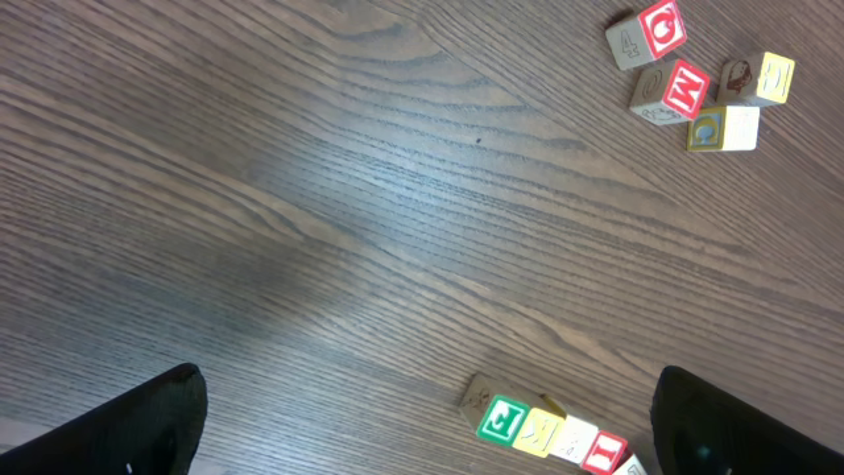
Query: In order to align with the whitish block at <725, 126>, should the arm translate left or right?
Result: right
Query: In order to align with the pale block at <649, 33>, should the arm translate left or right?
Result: right
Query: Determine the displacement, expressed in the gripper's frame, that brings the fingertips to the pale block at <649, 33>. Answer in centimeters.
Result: right 14.0 centimeters; up 7.1 centimeters; forward 22.2 centimeters
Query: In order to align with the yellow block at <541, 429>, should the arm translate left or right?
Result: right
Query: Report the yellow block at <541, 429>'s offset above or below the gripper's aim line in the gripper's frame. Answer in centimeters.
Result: down 16.4 centimeters
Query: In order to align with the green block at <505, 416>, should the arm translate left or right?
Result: right
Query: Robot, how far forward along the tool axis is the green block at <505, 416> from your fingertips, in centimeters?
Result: approximately 12.4 centimeters
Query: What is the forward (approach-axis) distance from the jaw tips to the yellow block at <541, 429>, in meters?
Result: approximately 0.127 meters
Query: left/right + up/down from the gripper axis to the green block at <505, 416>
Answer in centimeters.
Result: right 5.2 centimeters; down 14.9 centimeters
